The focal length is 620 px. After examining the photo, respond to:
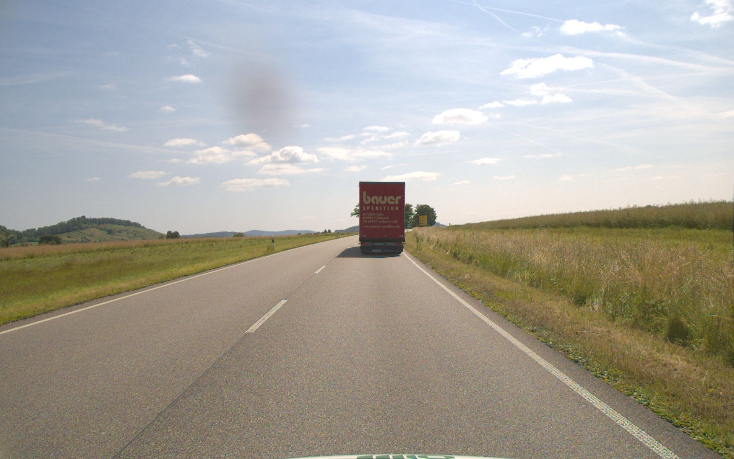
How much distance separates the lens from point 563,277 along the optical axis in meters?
14.7

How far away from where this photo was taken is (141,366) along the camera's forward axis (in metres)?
6.97

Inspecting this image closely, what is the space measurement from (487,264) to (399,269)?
3327mm

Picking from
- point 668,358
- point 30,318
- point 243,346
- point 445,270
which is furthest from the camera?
point 445,270

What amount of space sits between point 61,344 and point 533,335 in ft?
22.0

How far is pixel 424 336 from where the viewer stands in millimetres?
8956

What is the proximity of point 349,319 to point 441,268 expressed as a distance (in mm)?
13381

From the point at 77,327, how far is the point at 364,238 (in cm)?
2383

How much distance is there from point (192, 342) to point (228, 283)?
30.0ft

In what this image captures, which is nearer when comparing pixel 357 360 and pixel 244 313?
pixel 357 360

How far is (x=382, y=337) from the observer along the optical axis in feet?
28.4

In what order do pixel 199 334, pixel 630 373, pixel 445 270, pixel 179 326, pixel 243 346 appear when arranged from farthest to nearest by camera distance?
pixel 445 270, pixel 179 326, pixel 199 334, pixel 243 346, pixel 630 373

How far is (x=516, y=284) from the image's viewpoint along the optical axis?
57.3ft

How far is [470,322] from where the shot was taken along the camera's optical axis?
10.4 metres

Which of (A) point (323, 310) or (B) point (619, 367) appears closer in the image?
(B) point (619, 367)

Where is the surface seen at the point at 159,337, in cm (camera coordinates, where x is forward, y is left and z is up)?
(896, 311, -155)

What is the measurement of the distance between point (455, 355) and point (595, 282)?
21.9 ft

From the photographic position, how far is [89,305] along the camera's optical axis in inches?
515

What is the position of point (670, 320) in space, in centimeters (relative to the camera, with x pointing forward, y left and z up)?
(905, -436, -132)

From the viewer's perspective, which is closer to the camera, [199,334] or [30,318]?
[199,334]

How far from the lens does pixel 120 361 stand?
23.8 ft

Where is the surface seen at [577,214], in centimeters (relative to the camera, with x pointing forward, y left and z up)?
(4457, -1472, 79)

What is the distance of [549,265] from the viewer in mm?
19328
